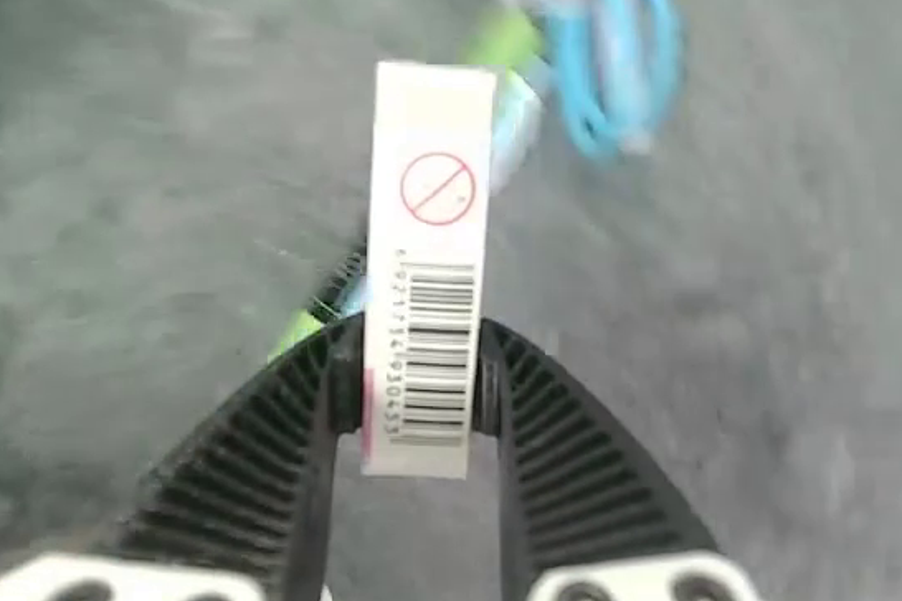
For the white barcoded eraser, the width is 0.7 inches.
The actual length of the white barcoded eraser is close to 2.6 inches.
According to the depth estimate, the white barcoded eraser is 4.6 inches from the camera.
